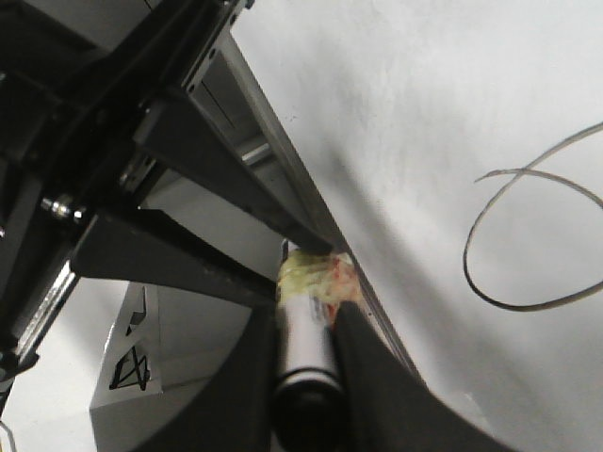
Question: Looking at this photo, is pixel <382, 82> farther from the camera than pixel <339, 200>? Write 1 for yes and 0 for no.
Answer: 0

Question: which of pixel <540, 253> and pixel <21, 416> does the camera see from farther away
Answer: Pixel <21, 416> sits farther back.

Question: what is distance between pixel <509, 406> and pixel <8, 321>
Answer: They're about 20 cm apart.

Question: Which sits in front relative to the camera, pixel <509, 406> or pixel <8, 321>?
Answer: Looks like pixel <8, 321>.

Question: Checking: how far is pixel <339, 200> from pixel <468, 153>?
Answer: Roughly 10 cm.

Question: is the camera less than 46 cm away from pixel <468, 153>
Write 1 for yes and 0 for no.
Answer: 1

